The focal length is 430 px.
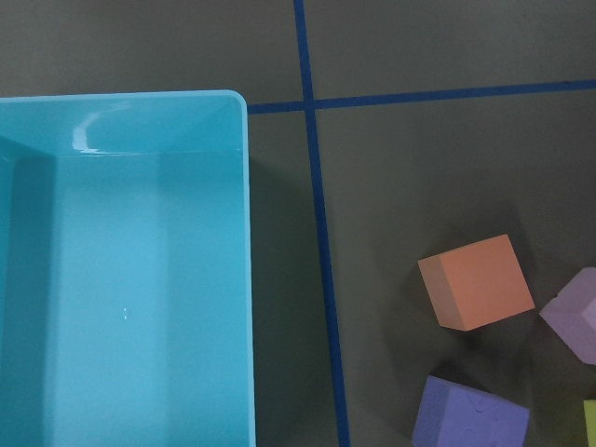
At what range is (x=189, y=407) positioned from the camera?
0.376m

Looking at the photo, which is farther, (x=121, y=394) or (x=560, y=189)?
(x=560, y=189)

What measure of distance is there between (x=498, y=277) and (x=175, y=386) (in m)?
0.288

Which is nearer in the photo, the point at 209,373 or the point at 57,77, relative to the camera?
the point at 209,373

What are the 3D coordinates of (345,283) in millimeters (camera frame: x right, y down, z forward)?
(44, 54, 401)

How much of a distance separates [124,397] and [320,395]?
0.563 ft

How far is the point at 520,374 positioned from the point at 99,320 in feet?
1.254

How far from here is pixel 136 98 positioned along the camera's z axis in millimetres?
324

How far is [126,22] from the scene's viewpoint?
1.444ft

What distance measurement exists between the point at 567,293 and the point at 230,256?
1.011ft

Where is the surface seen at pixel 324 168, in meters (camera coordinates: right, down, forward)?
(0.026, -0.056, 0.420)

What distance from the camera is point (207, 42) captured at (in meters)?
0.439

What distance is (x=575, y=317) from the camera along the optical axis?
0.356 metres

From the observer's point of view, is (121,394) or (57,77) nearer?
(121,394)

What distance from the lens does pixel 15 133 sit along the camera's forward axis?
369 millimetres

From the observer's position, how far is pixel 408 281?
403mm

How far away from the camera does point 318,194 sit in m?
0.415

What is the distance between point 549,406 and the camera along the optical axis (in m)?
0.387

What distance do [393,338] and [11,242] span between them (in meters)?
0.360

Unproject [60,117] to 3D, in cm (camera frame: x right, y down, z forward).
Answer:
(-19.1, -8.6, 34.7)

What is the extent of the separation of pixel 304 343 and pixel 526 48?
37.5 cm
